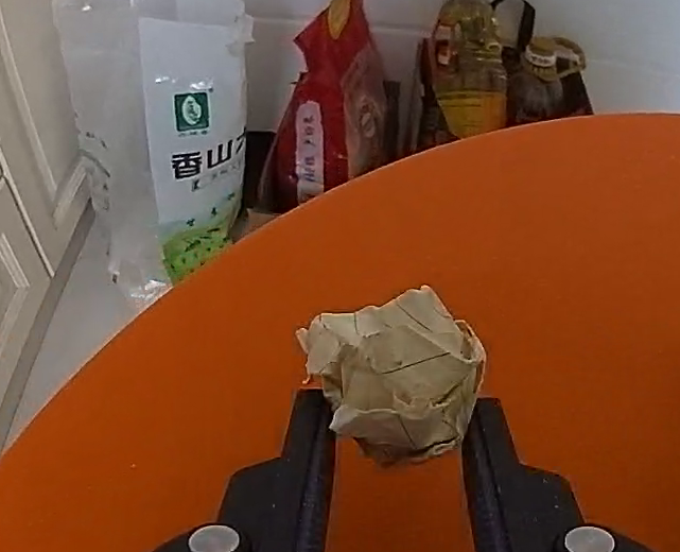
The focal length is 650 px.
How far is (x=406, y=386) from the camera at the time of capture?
10.6 cm

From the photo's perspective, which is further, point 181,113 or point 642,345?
point 181,113

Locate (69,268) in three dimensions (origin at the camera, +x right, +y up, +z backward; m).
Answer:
(-0.410, 0.008, -0.959)

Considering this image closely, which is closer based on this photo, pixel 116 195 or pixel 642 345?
pixel 642 345

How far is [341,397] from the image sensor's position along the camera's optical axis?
108 millimetres

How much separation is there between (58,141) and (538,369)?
2.876ft

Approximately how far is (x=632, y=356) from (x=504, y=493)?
0.073 meters

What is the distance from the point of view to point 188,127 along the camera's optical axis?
0.705 meters

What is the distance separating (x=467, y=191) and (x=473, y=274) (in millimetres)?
30

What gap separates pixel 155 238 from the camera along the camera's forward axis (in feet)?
2.709

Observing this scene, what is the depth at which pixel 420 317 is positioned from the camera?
11.1 cm

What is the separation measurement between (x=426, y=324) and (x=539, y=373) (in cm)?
4.4

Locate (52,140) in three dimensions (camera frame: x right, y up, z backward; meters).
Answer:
(-0.400, 0.181, -0.855)

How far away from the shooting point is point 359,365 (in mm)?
107

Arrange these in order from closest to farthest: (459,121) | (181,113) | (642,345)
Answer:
(642,345) → (181,113) → (459,121)

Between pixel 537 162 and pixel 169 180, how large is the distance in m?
0.627

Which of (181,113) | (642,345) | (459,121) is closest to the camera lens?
(642,345)

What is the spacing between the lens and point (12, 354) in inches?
33.60

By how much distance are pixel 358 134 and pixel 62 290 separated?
503 mm

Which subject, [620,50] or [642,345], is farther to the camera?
[620,50]

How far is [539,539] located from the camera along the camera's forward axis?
7.6 cm

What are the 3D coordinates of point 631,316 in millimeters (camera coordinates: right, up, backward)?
(69, -10, -150)

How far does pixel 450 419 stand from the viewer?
0.107 m
